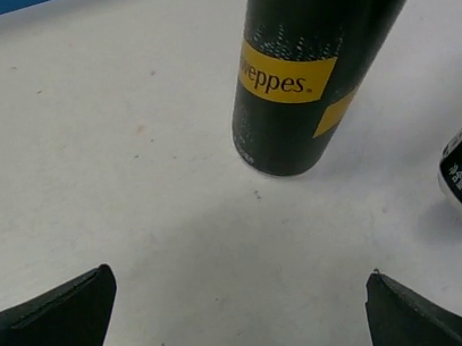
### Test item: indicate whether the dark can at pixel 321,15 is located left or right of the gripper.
right

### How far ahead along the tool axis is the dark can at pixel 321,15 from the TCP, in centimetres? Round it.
6

